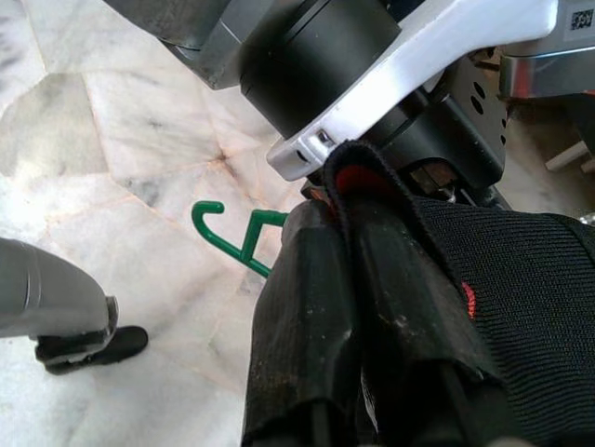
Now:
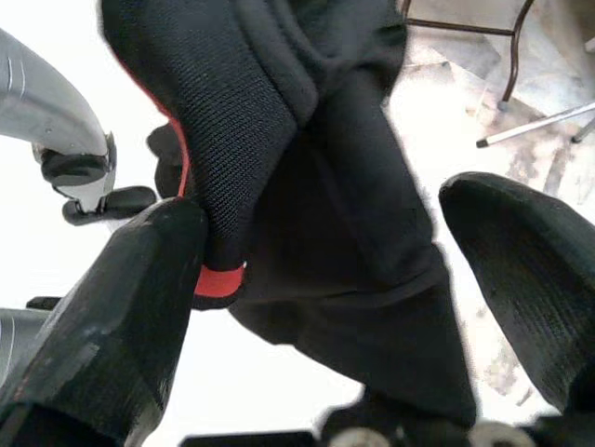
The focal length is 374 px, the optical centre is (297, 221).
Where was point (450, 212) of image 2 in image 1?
on the gripper
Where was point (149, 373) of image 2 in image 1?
on the gripper
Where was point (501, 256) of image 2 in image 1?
on the gripper
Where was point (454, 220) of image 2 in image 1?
on the gripper
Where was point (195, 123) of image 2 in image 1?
moved
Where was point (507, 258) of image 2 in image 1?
on the gripper
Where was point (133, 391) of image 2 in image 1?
on the gripper
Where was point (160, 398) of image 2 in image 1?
on the gripper
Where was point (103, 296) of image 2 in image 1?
on the gripper
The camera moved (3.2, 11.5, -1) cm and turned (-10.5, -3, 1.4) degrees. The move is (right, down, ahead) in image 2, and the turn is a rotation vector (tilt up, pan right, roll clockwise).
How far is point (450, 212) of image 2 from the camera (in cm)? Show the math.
In image 1: it moves with the camera, so can't triangulate
Depth: about 10.1 cm
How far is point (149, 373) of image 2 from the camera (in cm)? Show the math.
In image 1: it moves with the camera, so can't triangulate
Depth: about 6.3 cm
